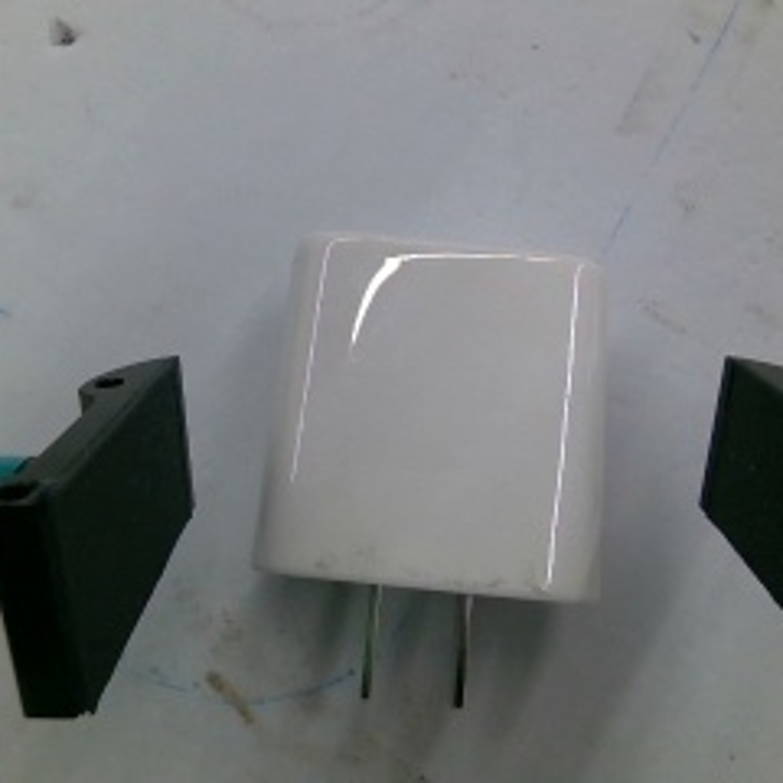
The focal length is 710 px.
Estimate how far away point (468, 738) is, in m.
0.109
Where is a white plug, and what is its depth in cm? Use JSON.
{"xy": [435, 468], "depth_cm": 9.7}
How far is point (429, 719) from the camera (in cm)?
10.9
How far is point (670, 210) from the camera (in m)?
0.133
